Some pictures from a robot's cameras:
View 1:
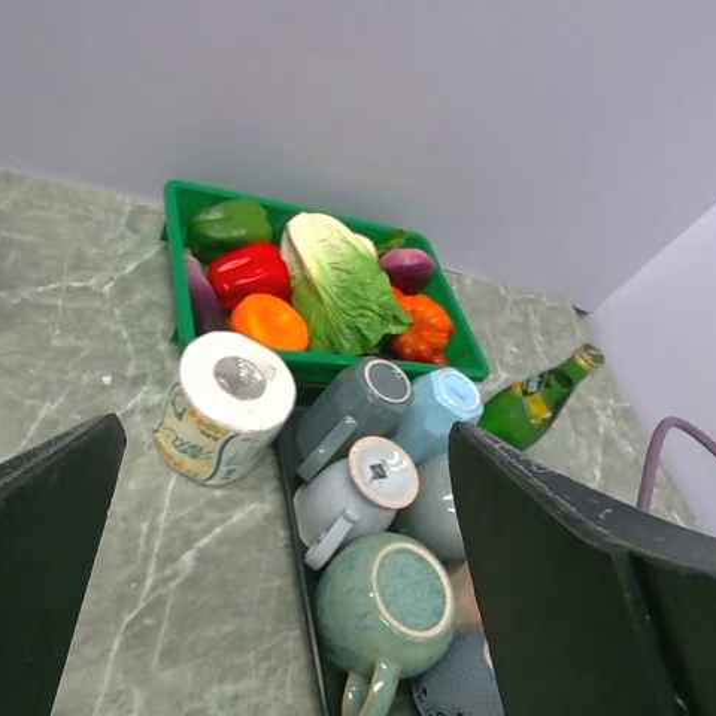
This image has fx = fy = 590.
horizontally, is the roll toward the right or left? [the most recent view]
Left.
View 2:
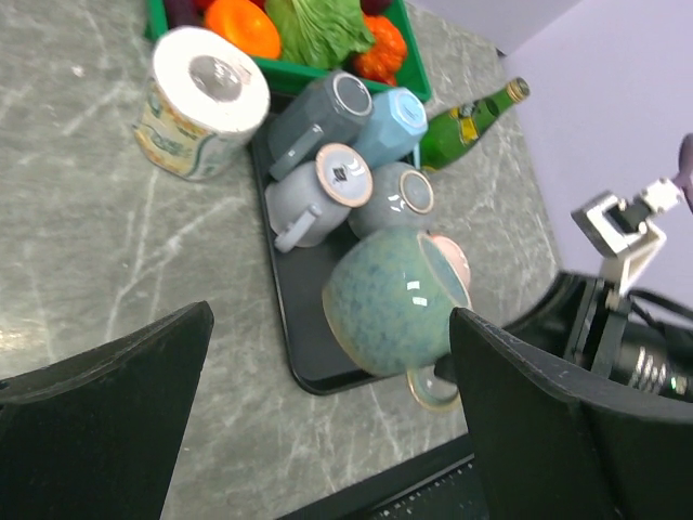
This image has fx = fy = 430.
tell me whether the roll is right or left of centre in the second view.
Left.
